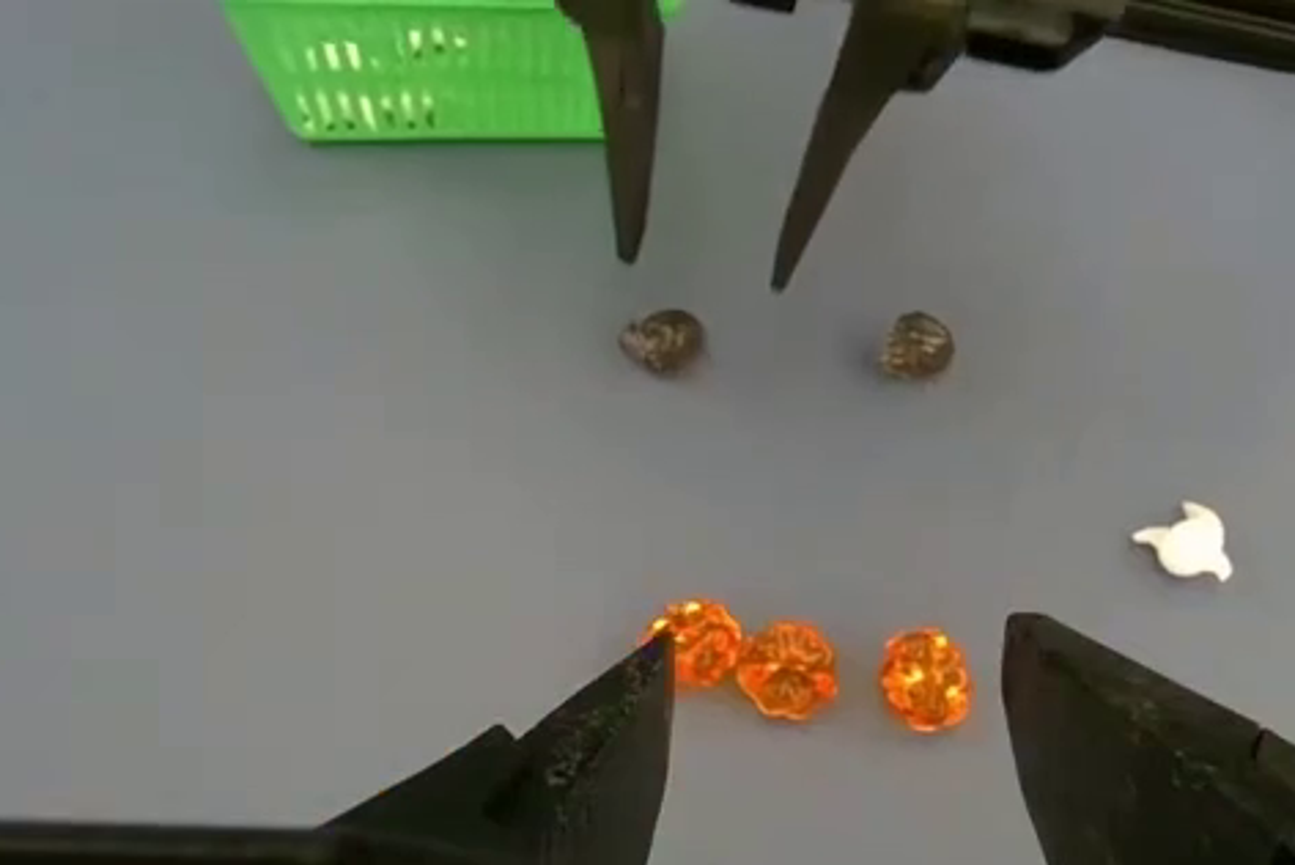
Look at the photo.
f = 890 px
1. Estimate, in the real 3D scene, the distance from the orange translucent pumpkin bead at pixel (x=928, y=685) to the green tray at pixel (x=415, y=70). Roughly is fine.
about 26 centimetres
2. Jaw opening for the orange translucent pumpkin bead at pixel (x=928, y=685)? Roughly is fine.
about 2 centimetres
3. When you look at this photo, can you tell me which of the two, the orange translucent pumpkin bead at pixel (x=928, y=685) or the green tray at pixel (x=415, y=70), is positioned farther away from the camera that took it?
the green tray
